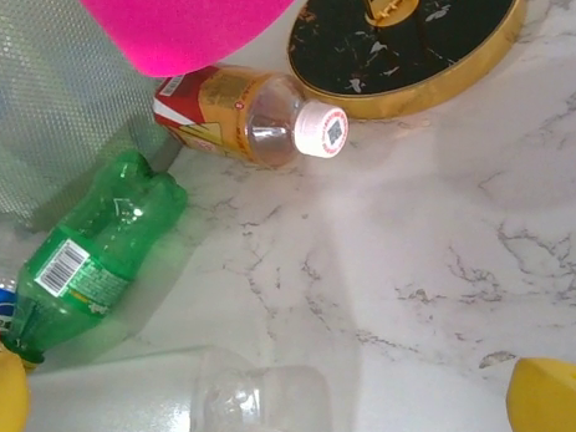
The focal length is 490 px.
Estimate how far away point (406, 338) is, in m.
0.227
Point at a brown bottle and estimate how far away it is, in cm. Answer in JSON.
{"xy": [240, 115], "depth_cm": 28.5}
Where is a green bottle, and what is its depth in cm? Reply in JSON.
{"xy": [91, 252], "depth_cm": 29.4}
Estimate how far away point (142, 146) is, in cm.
35.7
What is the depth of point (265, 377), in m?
0.251
